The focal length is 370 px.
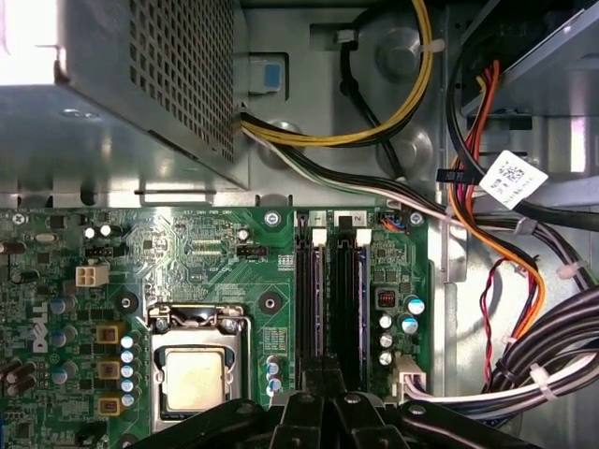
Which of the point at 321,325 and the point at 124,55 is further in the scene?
the point at 321,325

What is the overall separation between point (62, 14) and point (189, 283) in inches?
6.09

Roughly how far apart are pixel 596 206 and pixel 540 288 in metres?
0.046

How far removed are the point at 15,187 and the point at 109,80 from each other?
6.10 inches

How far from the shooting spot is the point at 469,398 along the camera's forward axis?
135 mm

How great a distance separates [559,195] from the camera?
15.0cm

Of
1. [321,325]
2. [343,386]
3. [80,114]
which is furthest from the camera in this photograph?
[321,325]

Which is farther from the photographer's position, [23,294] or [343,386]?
[23,294]

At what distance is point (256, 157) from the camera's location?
0.649 feet

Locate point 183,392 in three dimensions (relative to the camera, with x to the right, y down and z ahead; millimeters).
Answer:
(-57, 82, 185)

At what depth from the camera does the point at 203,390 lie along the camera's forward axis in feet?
0.606

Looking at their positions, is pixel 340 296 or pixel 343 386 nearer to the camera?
pixel 343 386

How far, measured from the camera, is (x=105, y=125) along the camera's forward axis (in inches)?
2.67

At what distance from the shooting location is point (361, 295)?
0.580 feet

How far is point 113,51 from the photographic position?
2.40 inches

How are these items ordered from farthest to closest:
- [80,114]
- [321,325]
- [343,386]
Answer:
1. [321,325]
2. [343,386]
3. [80,114]

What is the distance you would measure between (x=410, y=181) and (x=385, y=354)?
8.8cm

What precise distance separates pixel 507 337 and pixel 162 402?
0.579 feet

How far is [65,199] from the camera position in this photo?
0.198 metres

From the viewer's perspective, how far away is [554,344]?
0.125 meters

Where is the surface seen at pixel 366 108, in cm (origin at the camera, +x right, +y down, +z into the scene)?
(3.6, -6.3, 19.5)

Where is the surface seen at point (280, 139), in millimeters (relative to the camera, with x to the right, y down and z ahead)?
(-8, -41, 171)

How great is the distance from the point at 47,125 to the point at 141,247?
0.432 feet
